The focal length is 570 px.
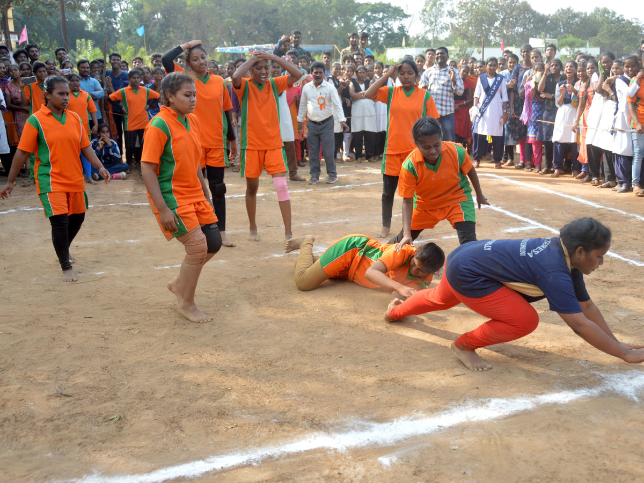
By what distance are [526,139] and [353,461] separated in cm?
993

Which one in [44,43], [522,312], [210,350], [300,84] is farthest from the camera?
[44,43]

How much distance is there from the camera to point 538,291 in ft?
10.9

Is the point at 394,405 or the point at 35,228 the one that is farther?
the point at 35,228

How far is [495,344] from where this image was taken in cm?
398

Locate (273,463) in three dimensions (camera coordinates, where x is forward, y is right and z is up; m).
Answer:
(2.78, -0.23, -1.08)

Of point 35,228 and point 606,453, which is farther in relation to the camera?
point 35,228

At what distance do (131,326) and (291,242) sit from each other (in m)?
1.94

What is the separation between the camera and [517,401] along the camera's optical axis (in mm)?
3303

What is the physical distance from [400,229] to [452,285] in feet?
11.5

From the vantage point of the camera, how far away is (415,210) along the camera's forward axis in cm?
539

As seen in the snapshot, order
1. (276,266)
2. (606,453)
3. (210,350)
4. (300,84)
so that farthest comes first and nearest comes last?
(300,84) → (276,266) → (210,350) → (606,453)

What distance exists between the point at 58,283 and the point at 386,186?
3.67 meters

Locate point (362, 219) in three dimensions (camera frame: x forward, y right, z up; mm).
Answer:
(7699, 547, 301)

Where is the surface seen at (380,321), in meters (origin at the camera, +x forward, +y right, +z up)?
(4.51, 0.46, -0.63)

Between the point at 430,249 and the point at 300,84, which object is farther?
the point at 300,84

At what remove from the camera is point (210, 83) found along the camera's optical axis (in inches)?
236

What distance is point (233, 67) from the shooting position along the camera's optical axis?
12.2m

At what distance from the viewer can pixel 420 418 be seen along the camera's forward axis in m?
3.14

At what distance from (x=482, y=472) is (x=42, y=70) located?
9.73 meters

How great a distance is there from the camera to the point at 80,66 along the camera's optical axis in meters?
11.3

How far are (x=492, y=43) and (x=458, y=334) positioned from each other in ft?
249

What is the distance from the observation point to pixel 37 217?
7902 millimetres
